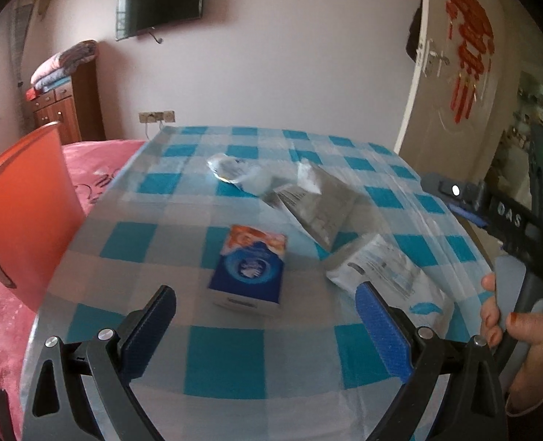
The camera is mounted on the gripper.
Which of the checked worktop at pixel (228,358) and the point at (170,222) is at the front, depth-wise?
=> The checked worktop at pixel (228,358) is in front.
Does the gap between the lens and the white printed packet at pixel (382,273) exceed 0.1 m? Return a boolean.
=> true
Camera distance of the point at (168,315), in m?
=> It's about 0.09 m away.
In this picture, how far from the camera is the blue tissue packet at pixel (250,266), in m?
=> It's roughly 0.17 m from the lens.
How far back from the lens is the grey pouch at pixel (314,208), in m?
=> Roughly 0.23 m from the viewpoint.
